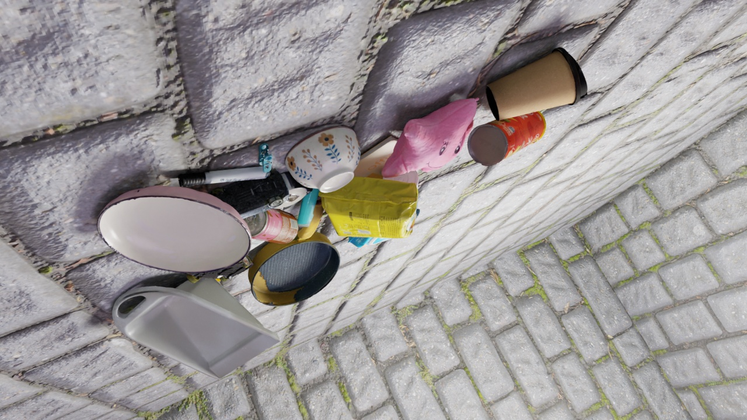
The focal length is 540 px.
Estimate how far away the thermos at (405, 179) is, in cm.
104.3
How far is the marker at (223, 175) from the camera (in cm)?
72.2
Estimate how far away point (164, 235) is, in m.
0.691
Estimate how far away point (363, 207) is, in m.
0.900
